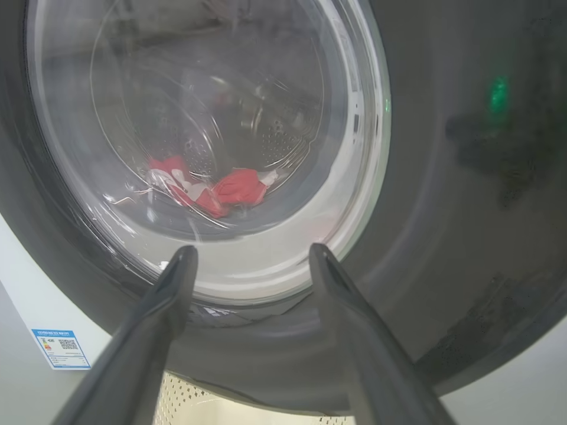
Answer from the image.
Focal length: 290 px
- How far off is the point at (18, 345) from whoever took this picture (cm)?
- 52 cm
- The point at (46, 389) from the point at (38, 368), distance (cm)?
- 6 cm
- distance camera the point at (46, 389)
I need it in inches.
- 18 in
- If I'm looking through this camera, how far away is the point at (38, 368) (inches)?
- 19 in
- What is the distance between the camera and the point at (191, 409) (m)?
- 0.45 m
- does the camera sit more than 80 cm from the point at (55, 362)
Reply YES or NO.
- NO
